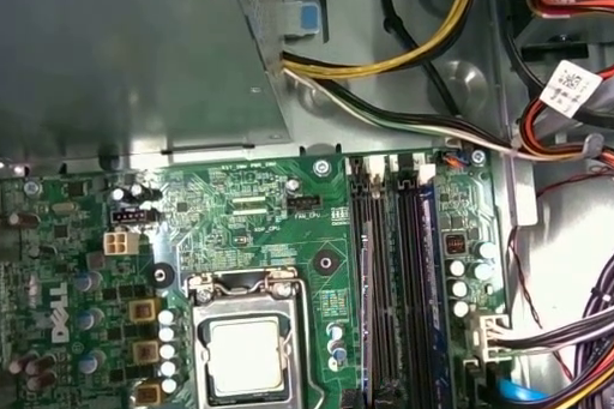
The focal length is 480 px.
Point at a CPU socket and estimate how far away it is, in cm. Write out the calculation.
Pixel: (247, 326)
Edges: (194, 351), (298, 343)
Size in the image = √((298 - 194)² + (351 - 343)²) = 104 px
True size ≈ 4.6 cm
Depth = focal length × true size / size in the image = 480 × 4.6 / 104 = 21.2 cm
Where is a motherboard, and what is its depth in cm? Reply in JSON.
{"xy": [164, 318], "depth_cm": 20.7}
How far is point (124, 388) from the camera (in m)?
0.212
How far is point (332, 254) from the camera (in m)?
0.217
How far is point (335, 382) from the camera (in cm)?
21.4
